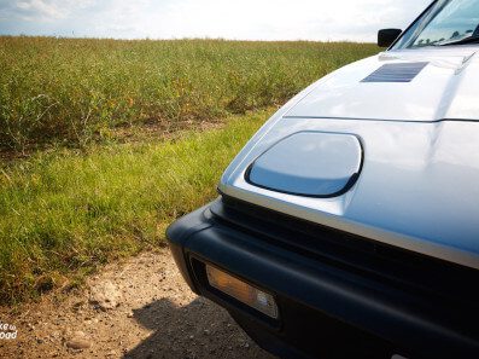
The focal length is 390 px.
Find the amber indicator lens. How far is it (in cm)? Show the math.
Location: (243, 291)
Edges: (206, 271), (276, 311)
Apparent span = √((276 - 206)² + (311 - 271)²) = 81 px
Actual span ≈ 18.0 cm
Depth = focal length × actual span / apparent span = 390 × 18.0 / 81 = 86.7 cm
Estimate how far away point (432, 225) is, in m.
0.66
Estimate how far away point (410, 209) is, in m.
0.69
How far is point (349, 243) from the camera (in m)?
0.75
